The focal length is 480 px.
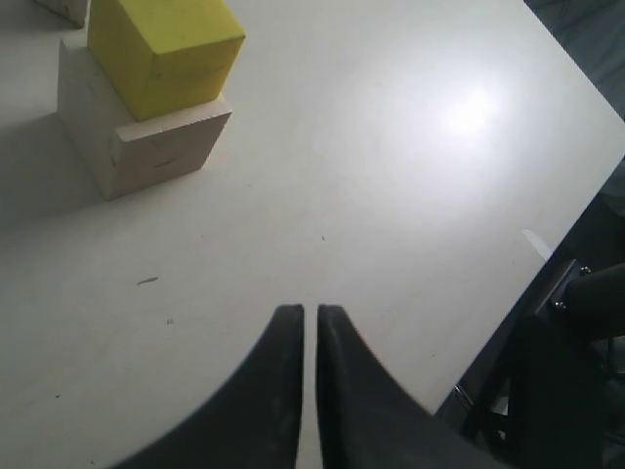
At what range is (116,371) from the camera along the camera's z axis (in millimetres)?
301

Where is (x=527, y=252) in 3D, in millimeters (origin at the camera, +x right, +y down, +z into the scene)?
(239, 44, 533)

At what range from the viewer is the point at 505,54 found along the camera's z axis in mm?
701

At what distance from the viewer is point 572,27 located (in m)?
2.393

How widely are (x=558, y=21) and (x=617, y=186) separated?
950 mm

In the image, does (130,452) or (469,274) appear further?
(469,274)

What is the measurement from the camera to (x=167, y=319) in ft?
1.076

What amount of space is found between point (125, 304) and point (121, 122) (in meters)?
0.120

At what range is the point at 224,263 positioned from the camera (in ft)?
1.196

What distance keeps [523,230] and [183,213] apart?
383 mm

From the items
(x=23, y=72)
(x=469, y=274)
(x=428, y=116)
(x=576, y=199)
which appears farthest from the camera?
(x=576, y=199)

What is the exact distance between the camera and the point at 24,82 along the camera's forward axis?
356mm

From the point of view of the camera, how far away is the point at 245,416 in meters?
0.070

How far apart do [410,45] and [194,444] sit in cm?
60.8

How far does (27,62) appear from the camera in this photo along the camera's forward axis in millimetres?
363

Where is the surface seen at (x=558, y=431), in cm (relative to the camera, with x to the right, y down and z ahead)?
(23.0, 20.4, 45.2)

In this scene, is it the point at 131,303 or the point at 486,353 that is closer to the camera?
the point at 131,303

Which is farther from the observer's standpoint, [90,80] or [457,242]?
[457,242]

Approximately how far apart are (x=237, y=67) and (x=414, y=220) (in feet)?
0.741

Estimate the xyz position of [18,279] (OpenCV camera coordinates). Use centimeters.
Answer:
(-18.0, 4.1, 29.9)

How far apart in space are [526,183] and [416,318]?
0.880 ft

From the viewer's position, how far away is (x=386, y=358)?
0.394m

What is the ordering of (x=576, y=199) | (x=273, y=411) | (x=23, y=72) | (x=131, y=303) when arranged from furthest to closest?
(x=576, y=199) → (x=23, y=72) → (x=131, y=303) → (x=273, y=411)
